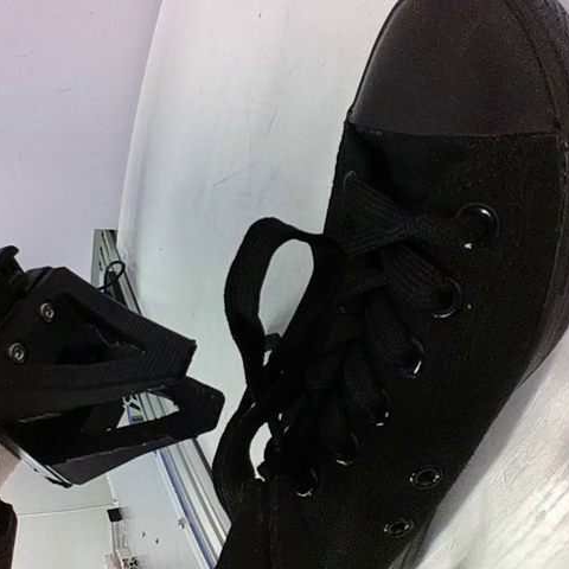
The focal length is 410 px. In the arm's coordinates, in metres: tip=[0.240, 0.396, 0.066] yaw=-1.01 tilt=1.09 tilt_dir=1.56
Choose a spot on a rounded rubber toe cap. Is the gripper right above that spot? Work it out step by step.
Rounded rubber toe cap: pixel (454, 70)
Going straight down, the gripper lands at: (331, 474)
Gap right in the image: about 0.038 m
Gap up in the image: about 0.099 m
Image right, in the arm's axes = (cos(yaw), sin(yaw)) = (cos(-1.01), sin(-1.01)) = (0.532, -0.847)
Image up, in the arm's axes = (-sin(yaw), cos(yaw)) = (0.847, 0.532)
Move = gap right * image right + gap up * image up = 0.038 * (0.532, -0.847) + 0.099 * (0.847, 0.532) = (0.104, 0.020) m
New position = tip + move = (0.240, 0.396) + (0.104, 0.020) = (0.344, 0.416) m
Length of the move = sqrt(0.104^2 + 0.020^2) = 0.106 m
Lined up (within 0.02 m)? 0.106 >= 0.02, so no
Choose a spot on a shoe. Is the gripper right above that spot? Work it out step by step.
Shoe: pixel (458, 251)
Going straight down, the gripper lands at: (331, 474)
Gap right in the image: about 0.035 m
Gap up in the image: about 0.057 m
Image right, in the arm's axes = (cos(yaw), sin(yaw)) = (cos(-1.01), sin(-1.01)) = (0.532, -0.847)
Image up, in the arm's axes = (-sin(yaw), cos(yaw)) = (0.847, 0.532)
Move = gap right * image right + gap up * image up = 0.035 * (0.532, -0.847) + 0.057 * (0.847, 0.532) = (0.067, 0.001) m
New position = tip + move = (0.240, 0.396) + (0.067, 0.001) = (0.307, 0.397) m
Length of the move = sqrt(0.067^2 + 0.001^2) = 0.067 m
Lined up (within 0.02 m)? 0.067 >= 0.02, so no
